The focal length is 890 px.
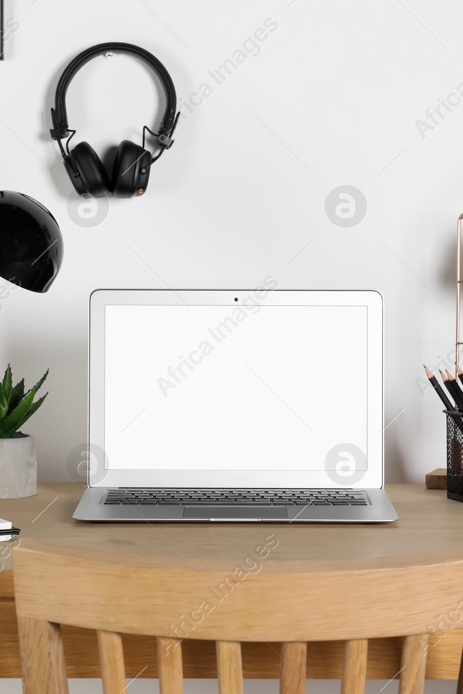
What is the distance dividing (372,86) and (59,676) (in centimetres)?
107

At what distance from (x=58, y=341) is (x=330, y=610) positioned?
36.5 inches

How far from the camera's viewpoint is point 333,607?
0.64m

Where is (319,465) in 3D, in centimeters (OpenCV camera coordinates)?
(12, 17, 126)

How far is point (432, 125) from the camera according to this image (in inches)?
57.3

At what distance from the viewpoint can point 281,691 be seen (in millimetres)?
683

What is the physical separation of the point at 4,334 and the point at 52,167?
0.94 ft

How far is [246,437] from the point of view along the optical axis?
1263 mm

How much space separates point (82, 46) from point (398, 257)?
0.62 meters

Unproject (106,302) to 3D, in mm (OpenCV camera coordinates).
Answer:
(-178, -64, 1268)

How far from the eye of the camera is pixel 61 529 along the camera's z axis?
3.63ft

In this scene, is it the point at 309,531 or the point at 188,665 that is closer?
the point at 188,665

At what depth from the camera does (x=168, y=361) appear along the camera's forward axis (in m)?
1.26

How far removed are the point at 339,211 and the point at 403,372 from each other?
28 centimetres

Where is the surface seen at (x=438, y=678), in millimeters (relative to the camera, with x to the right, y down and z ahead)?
(202, 325, 884)

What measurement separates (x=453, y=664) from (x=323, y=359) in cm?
49

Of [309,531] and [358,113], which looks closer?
[309,531]

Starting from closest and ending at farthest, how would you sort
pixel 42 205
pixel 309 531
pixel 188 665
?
pixel 188 665, pixel 309 531, pixel 42 205

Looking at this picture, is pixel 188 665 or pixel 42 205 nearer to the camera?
pixel 188 665

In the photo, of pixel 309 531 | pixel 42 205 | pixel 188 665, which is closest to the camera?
pixel 188 665

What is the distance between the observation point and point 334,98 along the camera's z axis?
1.45 m

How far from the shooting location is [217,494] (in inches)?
48.6

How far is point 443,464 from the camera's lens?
1.47m
